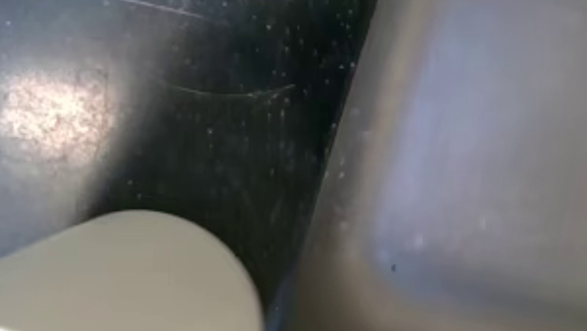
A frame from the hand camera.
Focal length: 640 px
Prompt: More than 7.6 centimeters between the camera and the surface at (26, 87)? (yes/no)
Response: Yes.

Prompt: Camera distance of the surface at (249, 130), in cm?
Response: 14.8 centimeters.

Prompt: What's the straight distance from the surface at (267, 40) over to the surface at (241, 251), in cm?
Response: 5.3 centimeters.

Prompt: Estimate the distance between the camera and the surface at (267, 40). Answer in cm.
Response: 14.0 centimeters.

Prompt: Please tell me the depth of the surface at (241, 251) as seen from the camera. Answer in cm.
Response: 16.1 centimeters.

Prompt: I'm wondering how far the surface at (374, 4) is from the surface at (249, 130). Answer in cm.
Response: 3.8 centimeters.

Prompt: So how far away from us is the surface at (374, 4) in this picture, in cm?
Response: 13.7 centimeters.

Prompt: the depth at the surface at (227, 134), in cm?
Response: 14.9 centimeters.

